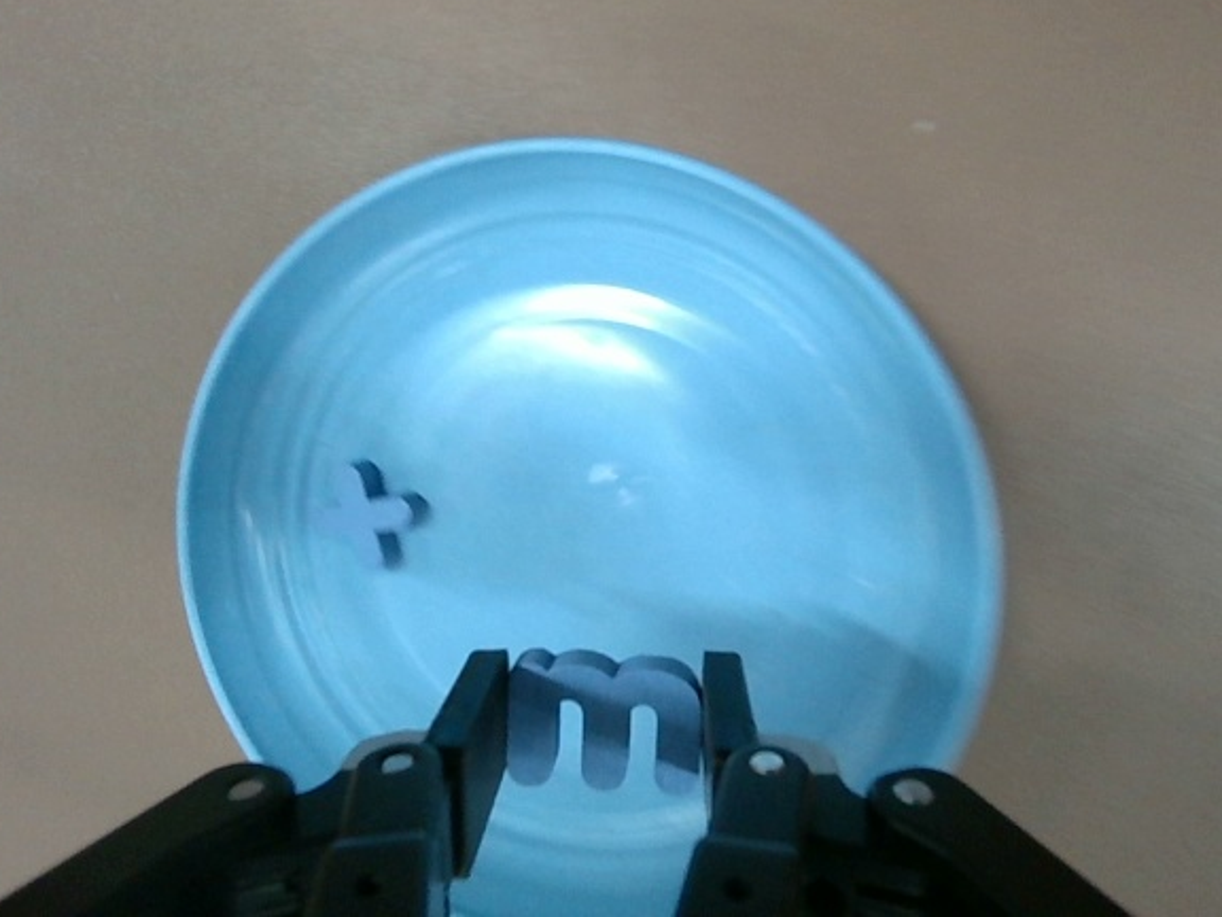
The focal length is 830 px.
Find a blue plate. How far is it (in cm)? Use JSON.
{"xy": [565, 395], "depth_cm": 20.7}
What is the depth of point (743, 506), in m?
0.204
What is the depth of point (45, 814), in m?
0.258
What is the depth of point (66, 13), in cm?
22.2
